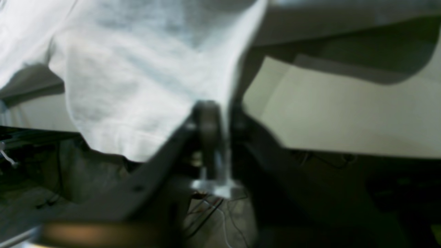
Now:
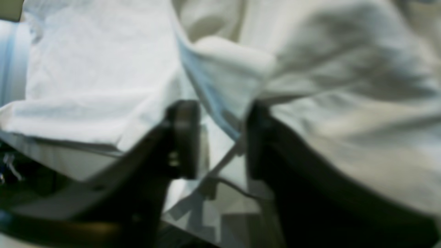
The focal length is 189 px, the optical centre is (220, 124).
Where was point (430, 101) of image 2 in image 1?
out of view
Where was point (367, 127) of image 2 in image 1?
out of view
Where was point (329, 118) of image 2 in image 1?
out of view
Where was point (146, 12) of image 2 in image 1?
out of view
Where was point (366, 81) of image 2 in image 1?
out of view
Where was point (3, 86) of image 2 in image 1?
out of view
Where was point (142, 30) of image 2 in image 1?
out of view
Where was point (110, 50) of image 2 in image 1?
out of view
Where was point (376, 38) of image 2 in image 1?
out of view
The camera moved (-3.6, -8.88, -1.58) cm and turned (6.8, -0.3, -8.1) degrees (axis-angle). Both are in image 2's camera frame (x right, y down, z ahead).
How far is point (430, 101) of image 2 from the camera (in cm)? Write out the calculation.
In image 1: out of view, so can't triangulate
Depth: about 9.6 cm
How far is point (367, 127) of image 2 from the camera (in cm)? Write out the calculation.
In image 1: out of view, so can't triangulate
Depth: about 10.7 cm
